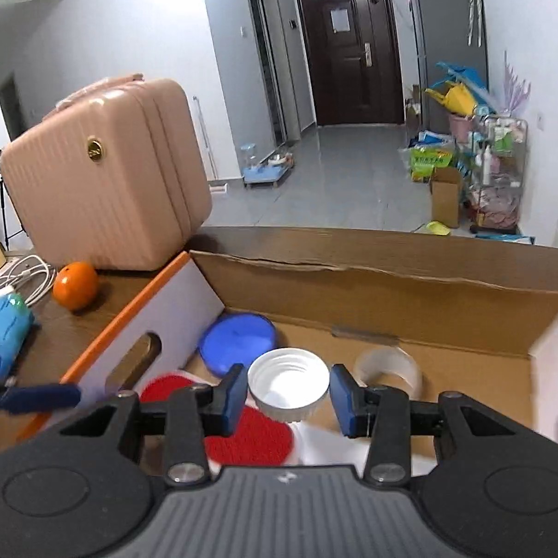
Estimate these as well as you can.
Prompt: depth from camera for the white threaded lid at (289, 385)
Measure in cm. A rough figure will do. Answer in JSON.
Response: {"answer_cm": 13}

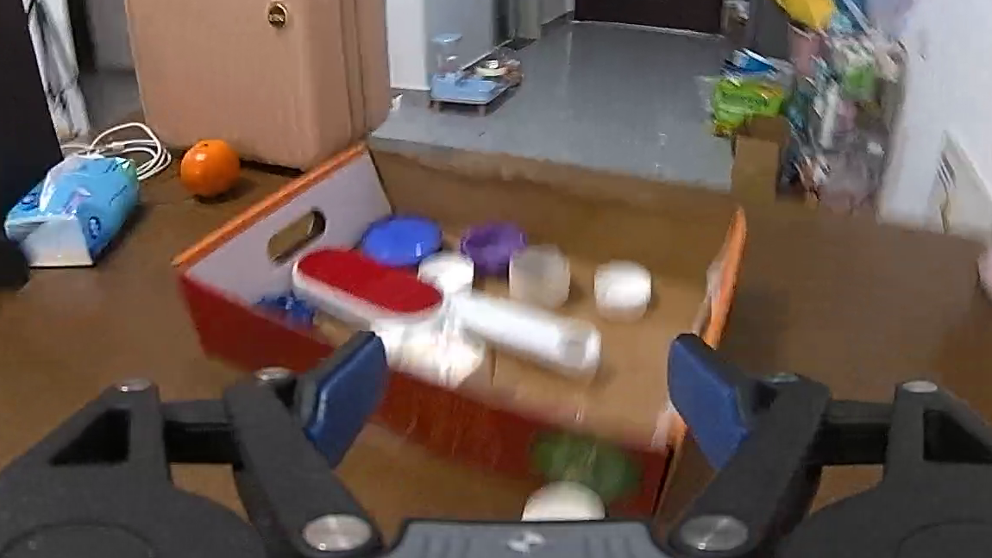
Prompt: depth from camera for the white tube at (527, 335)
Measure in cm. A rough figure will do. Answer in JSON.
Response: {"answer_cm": 39}

